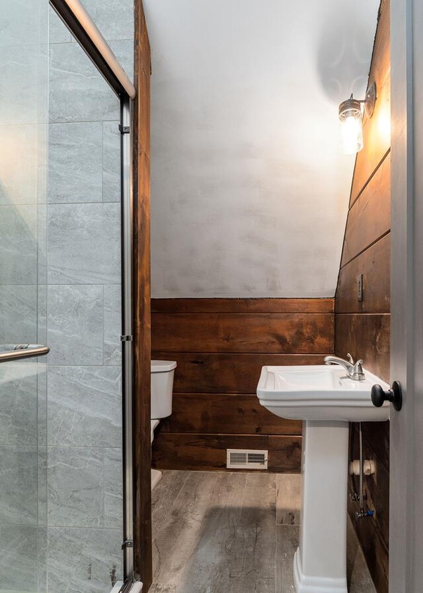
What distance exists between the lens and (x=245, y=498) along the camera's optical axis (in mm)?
2705

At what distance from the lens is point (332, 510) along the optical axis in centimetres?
180

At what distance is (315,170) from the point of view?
97.2 inches

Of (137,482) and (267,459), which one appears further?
(267,459)

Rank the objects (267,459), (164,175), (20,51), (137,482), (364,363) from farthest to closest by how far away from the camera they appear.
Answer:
1. (267,459)
2. (164,175)
3. (364,363)
4. (137,482)
5. (20,51)

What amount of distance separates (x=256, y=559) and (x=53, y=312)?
1303 mm

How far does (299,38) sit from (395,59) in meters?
1.13

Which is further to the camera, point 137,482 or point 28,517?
point 137,482

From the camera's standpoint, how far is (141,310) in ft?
6.11

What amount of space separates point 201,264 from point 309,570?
1727 millimetres

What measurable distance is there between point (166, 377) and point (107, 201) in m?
1.41

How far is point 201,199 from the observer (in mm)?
2662

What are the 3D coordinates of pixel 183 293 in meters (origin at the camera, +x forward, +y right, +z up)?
(3.18, -0.18, 0.02)

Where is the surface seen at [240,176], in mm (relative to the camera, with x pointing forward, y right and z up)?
(2541, 151, 617)

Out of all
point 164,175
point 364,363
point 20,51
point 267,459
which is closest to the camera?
point 20,51

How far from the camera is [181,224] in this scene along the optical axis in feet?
9.15

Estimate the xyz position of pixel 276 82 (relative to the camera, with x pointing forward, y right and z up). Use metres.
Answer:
(2.18, 0.29, 0.94)

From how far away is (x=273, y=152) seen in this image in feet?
7.95

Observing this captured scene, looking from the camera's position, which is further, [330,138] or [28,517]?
[330,138]

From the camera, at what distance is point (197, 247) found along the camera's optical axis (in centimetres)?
289

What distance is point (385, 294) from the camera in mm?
1774

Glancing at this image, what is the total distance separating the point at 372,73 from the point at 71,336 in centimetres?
162

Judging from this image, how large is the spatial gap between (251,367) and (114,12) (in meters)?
2.11
